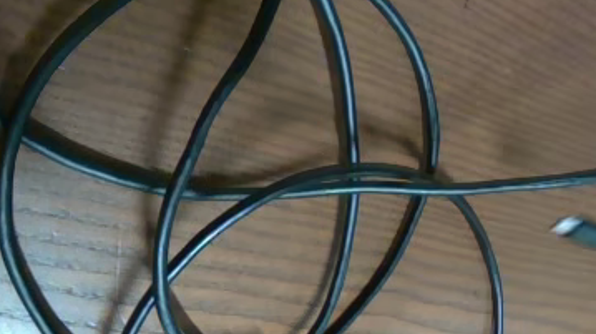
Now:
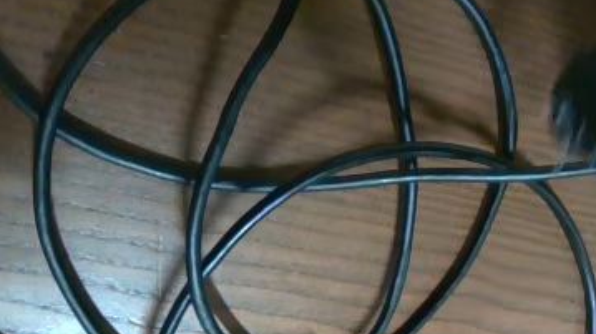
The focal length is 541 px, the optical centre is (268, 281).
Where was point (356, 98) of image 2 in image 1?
[306, 112]
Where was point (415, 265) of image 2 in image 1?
[351, 265]
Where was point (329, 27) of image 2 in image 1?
[283, 45]
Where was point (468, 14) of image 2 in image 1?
[403, 40]
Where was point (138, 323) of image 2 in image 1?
[94, 326]
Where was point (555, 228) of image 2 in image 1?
[464, 231]
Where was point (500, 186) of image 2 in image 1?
[425, 196]
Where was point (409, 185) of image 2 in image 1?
[352, 195]
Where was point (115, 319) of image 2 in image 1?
[72, 324]
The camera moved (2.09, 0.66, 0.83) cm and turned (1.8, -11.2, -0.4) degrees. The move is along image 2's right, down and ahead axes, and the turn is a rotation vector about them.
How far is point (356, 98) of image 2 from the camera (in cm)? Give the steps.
In image 1: (306, 112)
Lens distortion: small
With the camera's turn undone = (306, 112) rotated by (-1.8, 11.2, 0.4) degrees = (415, 126)
Shift in x = 415 - 356 = 59 px
Pixels from centre = 415 - 268 = 147 px
Depth = (focal length * move right - pixels from centre * move ahead) / shift = (541 * 2.09 - 147 * 0.83) / 59 = (1130.69 - 122.01) / 59 = 1008.68 / 59 = 17.1 cm
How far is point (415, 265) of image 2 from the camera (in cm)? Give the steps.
In image 1: (351, 265)
Lens distortion: small
With the camera's turn undone = (351, 265) rotated by (-1.8, 11.2, 0.4) degrees = (464, 283)
Shift in x = 464 - 415 = 49 px
Pixels from centre = 464 - 268 = 196 px
Depth = (focal length * move right - pixels from centre * move ahead) / shift = (541 * 2.09 - 196 * 0.83) / 49 = (1130.69 - 162.68) / 49 = 968.01 / 49 = 19.8 cm
